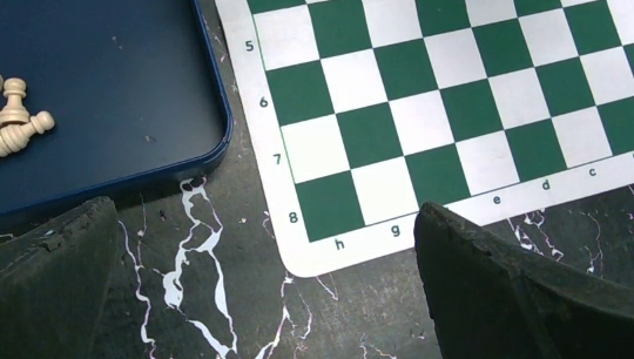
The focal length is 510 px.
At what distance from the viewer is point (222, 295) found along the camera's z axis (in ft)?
0.986

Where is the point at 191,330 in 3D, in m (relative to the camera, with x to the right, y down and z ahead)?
(-0.073, 0.088, 0.295)

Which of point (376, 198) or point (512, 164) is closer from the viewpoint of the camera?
point (376, 198)

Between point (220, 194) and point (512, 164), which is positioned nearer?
point (220, 194)

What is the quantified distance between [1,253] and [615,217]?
376 millimetres

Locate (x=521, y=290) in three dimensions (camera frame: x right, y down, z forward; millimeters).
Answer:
(35, 19, 91)

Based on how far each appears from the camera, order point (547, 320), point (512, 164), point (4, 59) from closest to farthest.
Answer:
point (547, 320) < point (4, 59) < point (512, 164)

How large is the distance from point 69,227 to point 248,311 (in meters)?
0.203

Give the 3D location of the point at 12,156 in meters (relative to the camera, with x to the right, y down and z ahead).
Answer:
(-0.178, -0.013, 0.281)

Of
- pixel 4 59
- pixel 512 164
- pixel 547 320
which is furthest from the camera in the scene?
pixel 512 164

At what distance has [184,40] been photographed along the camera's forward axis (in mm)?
310

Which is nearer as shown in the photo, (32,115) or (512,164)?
(32,115)

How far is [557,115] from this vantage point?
361mm

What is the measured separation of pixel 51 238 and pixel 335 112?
239 mm

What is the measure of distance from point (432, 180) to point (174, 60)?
18.2 cm

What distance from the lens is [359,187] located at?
1.066 feet

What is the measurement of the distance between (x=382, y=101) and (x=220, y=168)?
0.373 feet

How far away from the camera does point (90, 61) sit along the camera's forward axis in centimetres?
29.6

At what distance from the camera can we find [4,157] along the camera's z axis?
10.99 inches

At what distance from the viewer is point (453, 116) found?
0.344m

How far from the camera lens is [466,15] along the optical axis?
1.160ft

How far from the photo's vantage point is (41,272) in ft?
0.316
